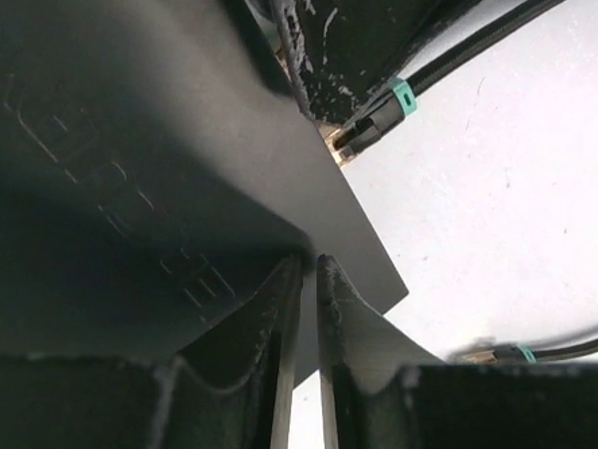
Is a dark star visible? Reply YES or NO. NO
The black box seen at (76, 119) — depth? 12.4 cm
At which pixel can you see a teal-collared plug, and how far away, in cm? (380, 119), 16.4 cm
